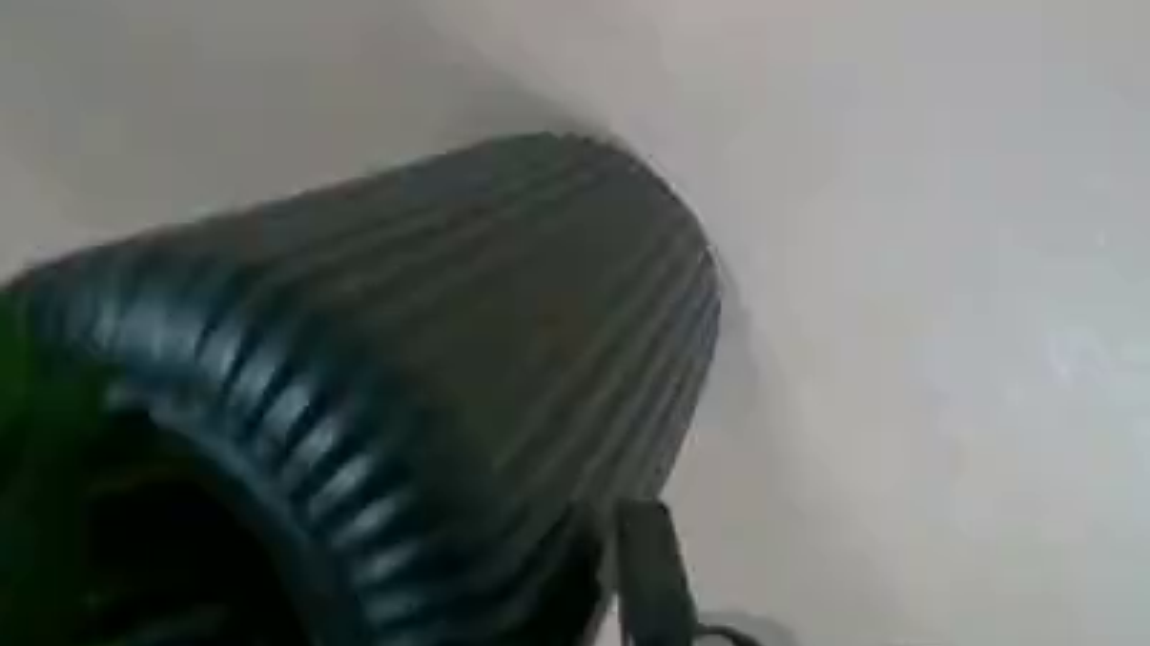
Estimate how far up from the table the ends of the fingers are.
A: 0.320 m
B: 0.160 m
B
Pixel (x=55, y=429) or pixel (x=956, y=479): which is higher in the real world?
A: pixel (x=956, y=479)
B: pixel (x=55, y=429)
B
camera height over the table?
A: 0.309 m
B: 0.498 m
A
